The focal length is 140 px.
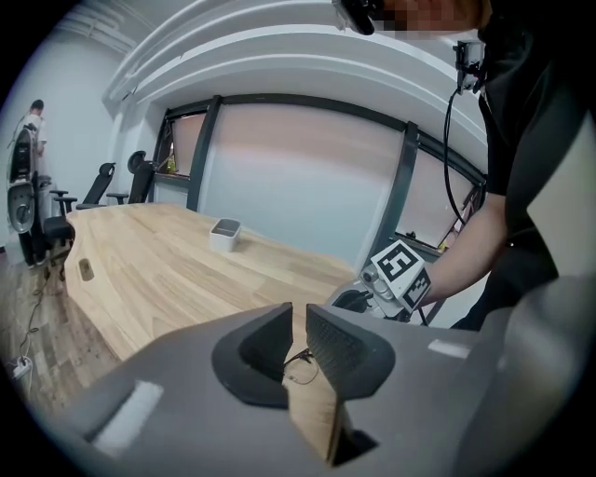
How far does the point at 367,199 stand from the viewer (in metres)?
0.986

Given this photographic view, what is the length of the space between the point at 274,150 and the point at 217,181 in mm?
609

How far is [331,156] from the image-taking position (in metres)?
0.964

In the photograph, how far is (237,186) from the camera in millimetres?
1147

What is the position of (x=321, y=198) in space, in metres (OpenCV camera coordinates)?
(0.188, -0.288, 1.046)

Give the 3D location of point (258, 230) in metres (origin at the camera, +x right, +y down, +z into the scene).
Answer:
(-0.338, -0.051, 1.199)

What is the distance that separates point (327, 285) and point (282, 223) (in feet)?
2.547

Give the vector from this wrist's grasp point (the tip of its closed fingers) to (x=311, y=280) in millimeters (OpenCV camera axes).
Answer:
(40, 97, 349)

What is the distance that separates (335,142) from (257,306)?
1150 mm

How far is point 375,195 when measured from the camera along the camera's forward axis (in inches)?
38.04

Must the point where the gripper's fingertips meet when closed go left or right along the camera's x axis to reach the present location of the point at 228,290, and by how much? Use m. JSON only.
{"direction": "left", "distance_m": 0.173}

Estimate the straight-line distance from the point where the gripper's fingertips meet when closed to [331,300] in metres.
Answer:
0.165

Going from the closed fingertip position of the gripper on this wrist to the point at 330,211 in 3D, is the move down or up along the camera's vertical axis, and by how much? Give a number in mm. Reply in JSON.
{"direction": "up", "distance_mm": 249}

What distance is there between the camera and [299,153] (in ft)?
3.272

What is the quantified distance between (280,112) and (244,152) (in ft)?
1.510

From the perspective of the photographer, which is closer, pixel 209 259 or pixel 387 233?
pixel 209 259

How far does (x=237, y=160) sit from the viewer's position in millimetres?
1094

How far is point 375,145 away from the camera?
0.882m

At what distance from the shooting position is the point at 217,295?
0.278m

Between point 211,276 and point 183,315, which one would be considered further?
point 211,276

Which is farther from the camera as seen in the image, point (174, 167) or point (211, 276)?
point (174, 167)

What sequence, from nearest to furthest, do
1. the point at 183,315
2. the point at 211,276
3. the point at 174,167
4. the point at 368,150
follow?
the point at 183,315 → the point at 211,276 → the point at 368,150 → the point at 174,167

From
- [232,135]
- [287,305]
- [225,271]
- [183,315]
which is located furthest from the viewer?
[232,135]

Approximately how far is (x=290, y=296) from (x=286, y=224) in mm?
833

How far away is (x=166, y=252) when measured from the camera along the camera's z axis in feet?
1.134

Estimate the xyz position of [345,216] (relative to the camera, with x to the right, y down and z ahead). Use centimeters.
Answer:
(36.9, -15.3, 104.4)

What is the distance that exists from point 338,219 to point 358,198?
22.2 cm
